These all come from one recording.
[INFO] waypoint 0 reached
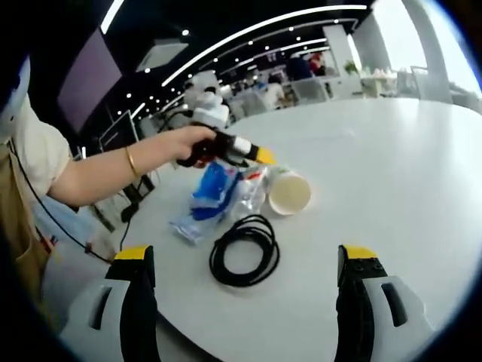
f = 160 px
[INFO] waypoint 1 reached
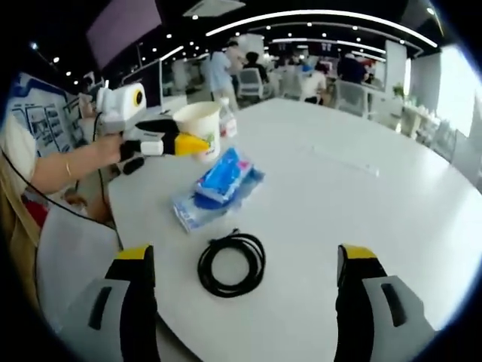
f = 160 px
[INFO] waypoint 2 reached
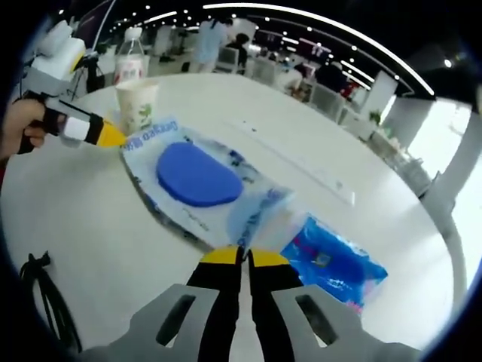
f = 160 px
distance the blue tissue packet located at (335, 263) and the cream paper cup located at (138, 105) 29.3 centimetres
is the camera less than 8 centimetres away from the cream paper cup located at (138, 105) No
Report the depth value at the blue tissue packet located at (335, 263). 11.6 centimetres
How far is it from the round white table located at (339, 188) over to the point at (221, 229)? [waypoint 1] 28.3 centimetres
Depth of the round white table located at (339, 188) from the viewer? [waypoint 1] 33.5 centimetres
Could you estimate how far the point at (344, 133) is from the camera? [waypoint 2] 58.6 centimetres
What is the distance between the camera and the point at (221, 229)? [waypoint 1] 29.3 centimetres
